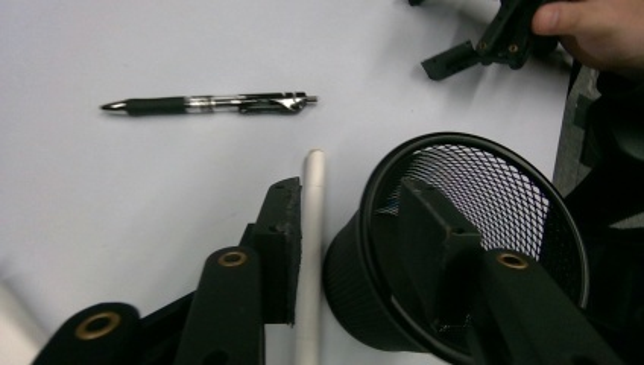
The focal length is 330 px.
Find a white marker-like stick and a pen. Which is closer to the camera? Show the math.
White marker-like stick: at (309, 288), depth ≈ 19.1 cm
Pen: at (284, 102), depth ≈ 24.4 cm
Depths: 19.1 < 24.4
Closer: white marker-like stick
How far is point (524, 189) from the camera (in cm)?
14.3
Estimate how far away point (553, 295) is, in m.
0.060
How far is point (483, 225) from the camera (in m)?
0.169
